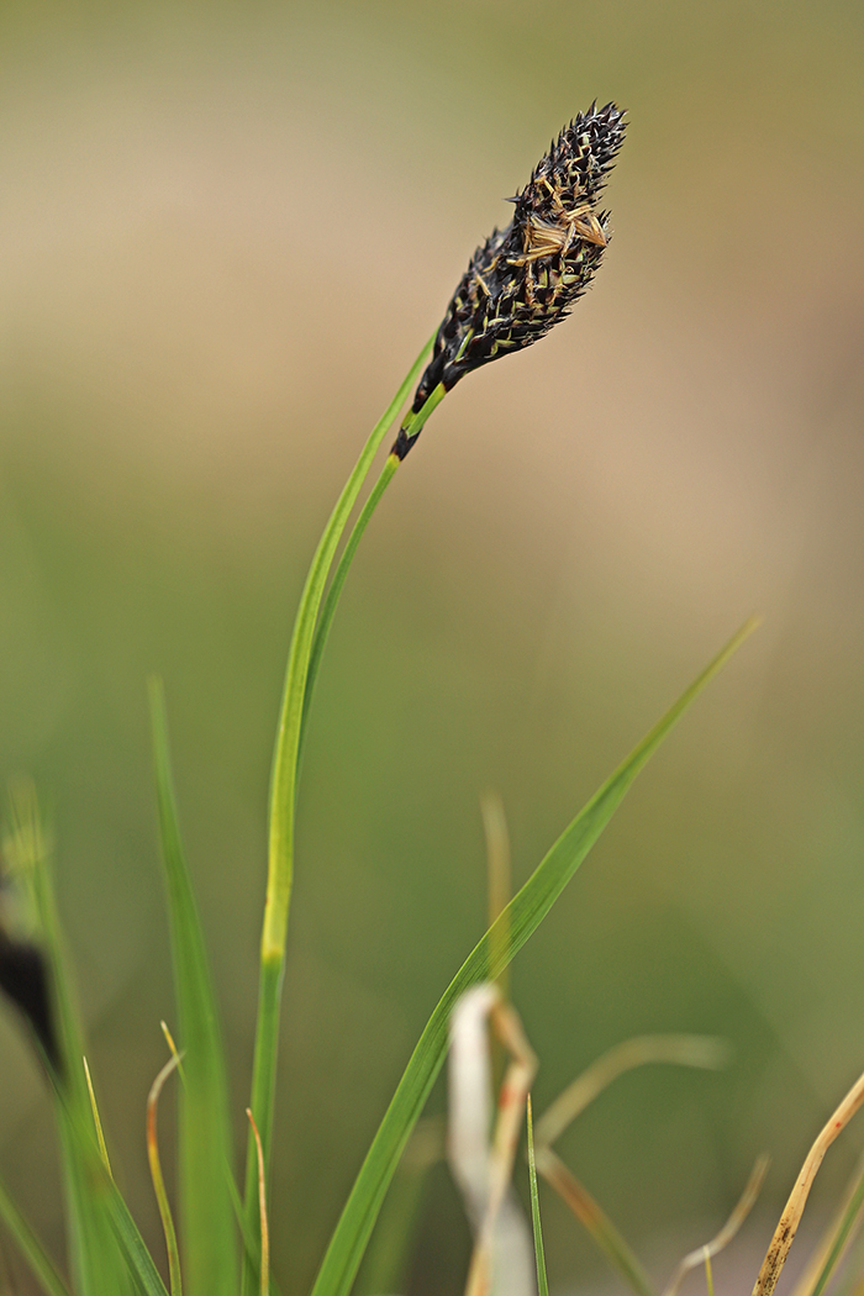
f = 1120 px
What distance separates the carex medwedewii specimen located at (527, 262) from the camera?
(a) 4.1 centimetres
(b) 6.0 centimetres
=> (b)
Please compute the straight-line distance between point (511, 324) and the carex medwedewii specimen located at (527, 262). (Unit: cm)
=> 0.3 centimetres
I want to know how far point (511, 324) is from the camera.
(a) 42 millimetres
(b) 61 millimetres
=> (b)
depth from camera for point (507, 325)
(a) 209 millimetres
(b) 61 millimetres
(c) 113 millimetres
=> (b)
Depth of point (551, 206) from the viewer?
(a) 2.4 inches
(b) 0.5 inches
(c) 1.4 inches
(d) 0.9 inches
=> (a)
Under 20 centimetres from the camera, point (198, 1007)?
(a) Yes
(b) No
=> (a)
